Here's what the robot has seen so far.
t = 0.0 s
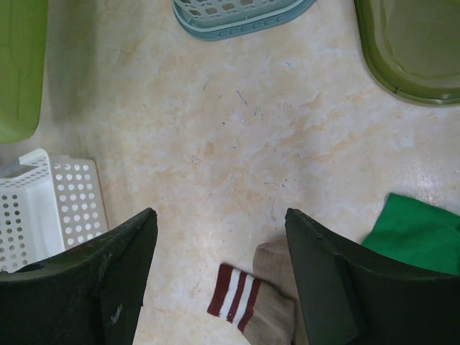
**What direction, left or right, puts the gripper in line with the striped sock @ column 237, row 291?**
Right!

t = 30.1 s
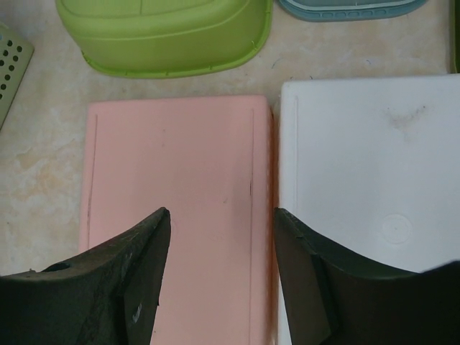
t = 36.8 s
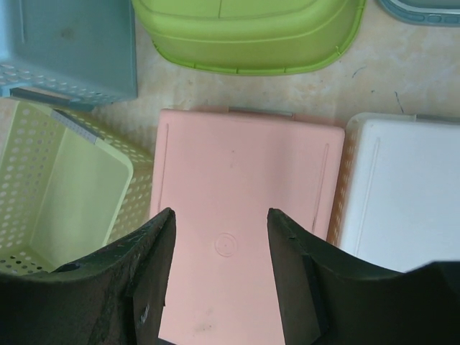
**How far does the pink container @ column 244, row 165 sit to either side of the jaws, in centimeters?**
Around 1.9 cm right.

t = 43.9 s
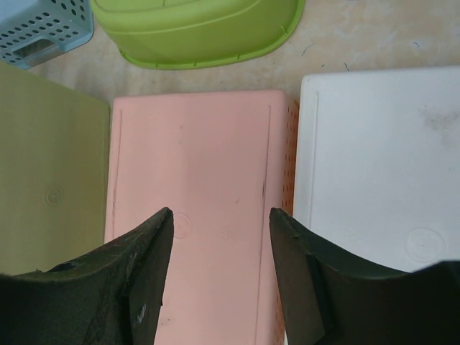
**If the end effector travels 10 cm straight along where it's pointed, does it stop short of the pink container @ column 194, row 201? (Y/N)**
N

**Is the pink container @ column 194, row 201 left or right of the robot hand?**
Should be left.

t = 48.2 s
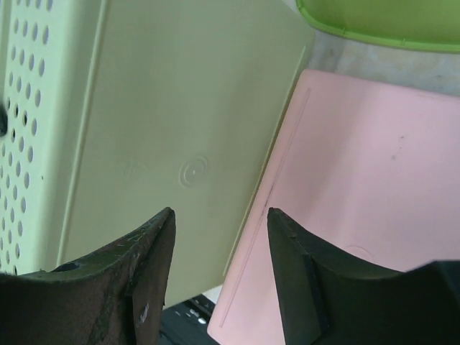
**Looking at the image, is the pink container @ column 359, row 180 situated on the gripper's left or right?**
Confirmed: right.

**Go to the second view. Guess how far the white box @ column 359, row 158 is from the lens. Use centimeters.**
It's roughly 24.3 cm from the lens.

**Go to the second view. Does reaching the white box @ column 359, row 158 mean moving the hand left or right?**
Right.

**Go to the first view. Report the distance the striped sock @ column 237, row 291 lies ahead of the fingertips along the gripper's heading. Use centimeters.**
3.1 cm or so.

